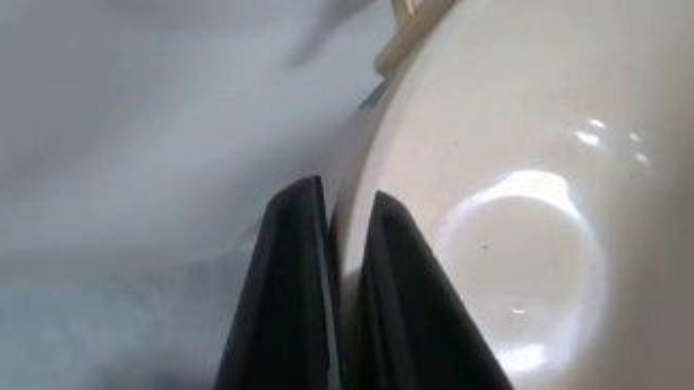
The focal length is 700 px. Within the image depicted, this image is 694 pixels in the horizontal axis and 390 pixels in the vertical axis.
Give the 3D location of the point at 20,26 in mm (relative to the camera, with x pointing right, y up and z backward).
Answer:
(-133, 68, -277)

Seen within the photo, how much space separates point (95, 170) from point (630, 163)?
1.114ft

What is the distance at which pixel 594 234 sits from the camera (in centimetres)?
18.3

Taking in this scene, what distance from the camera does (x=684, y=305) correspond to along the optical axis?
7.19 inches

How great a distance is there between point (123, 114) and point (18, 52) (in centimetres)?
8.4

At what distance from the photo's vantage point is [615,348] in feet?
0.598

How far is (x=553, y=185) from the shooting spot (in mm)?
178

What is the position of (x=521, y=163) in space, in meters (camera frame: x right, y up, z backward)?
(0.041, 0.007, -0.173)

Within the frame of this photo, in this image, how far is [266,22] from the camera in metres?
0.324

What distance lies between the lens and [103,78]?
1.085 feet

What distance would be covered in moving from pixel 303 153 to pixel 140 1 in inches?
8.78

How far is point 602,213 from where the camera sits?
0.183 meters

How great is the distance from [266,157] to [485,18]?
36.7 centimetres

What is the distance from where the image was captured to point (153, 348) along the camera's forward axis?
0.765 meters

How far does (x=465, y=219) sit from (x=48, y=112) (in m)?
0.259

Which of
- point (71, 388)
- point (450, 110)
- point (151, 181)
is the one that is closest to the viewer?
point (450, 110)

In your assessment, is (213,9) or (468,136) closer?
(468,136)

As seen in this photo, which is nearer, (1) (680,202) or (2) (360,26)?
(1) (680,202)

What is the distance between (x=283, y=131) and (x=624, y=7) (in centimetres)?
31.7

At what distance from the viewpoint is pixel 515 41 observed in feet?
0.482

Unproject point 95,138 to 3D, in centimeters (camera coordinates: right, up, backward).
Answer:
(-14.3, 3.2, -38.8)

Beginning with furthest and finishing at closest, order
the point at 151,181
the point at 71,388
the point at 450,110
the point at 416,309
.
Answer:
the point at 71,388
the point at 151,181
the point at 450,110
the point at 416,309

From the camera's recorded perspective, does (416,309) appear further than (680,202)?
No
